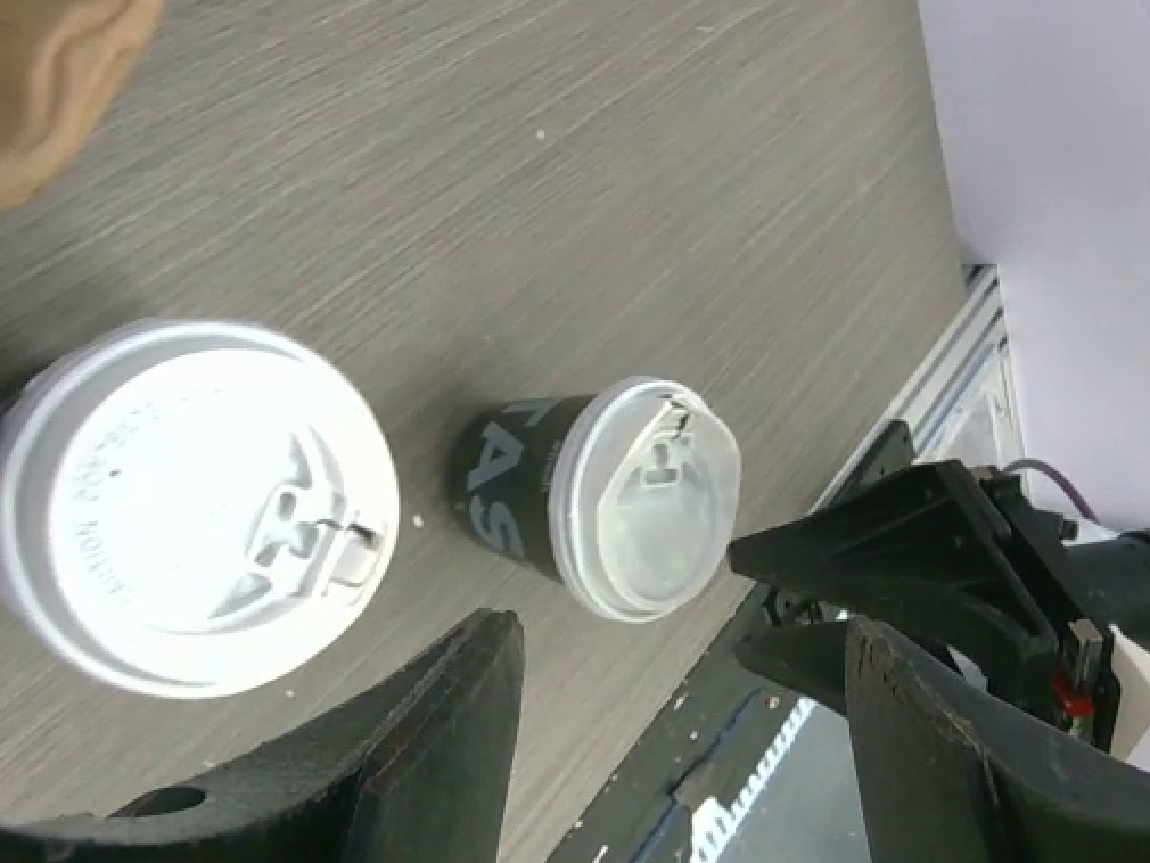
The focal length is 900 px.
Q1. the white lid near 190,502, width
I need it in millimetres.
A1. 85 mm.

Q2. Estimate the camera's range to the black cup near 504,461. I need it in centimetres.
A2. 33.0 cm.

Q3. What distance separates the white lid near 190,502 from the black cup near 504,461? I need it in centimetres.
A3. 13.9 cm.

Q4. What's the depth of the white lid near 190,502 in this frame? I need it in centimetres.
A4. 19.9 cm.

